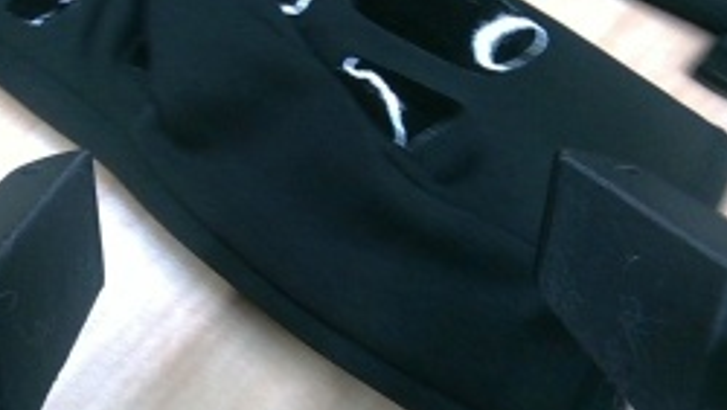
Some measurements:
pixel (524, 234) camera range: 118mm.
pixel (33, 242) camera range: 74mm.
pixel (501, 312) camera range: 119mm.
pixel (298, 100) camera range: 118mm.
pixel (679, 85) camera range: 170mm.
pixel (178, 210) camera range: 130mm.
